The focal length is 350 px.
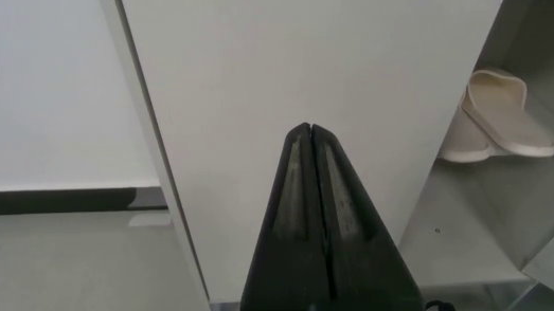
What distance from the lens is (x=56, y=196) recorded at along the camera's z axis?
824 millimetres

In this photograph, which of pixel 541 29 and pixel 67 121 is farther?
pixel 67 121

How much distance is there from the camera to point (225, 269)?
452 millimetres

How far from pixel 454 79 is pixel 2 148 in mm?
850

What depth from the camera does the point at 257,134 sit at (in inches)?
11.92

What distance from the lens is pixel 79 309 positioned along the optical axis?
68.6cm

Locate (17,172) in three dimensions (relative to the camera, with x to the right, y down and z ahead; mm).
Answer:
(-582, 39, 774)

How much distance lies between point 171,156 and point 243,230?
0.448 ft

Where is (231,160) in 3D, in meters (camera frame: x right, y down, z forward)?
(-0.042, 0.004, 0.320)

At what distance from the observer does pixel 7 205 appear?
83.5 cm

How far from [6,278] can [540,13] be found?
3.733ft

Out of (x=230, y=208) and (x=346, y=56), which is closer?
(x=346, y=56)

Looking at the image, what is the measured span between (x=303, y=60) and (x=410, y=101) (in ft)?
0.351

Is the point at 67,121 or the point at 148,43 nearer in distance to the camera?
the point at 148,43

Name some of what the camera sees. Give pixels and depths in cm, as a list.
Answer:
- white slippers (496, 114): 49.6 cm

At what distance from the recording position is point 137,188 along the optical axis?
822 millimetres

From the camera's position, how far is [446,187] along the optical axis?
2.375ft

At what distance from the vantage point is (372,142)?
327mm
